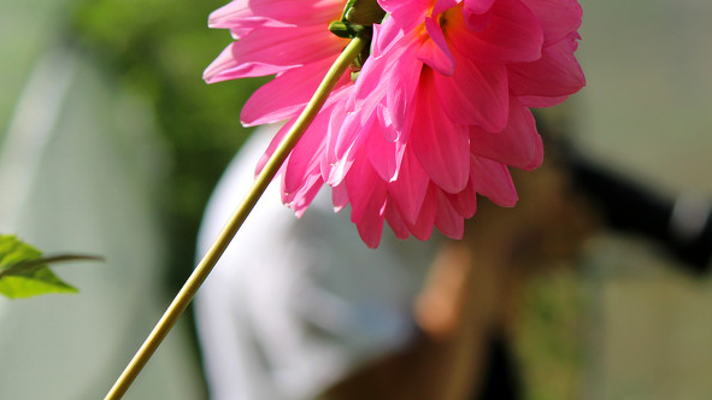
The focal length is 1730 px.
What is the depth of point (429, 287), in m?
1.841
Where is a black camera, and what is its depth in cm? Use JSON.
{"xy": [657, 216], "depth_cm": 216.1}
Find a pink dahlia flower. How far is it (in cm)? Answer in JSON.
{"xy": [427, 19], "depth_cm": 47.6}
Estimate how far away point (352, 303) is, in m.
1.692
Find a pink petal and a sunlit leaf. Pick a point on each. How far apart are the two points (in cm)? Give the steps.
Pink petal: pixel (439, 140), depth ~ 49.2 cm
Sunlit leaf: pixel (16, 266), depth ~ 51.0 cm
Difference in the image plane ~ 13.1 cm
Depth difference = 51.0 - 49.2 = 1.8 cm
Straight-line distance = sqrt(difference in the image plane**2 + depth difference**2) = sqrt(13.1**2 + 1.8**2) = 13.2 cm
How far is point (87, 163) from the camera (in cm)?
297.0
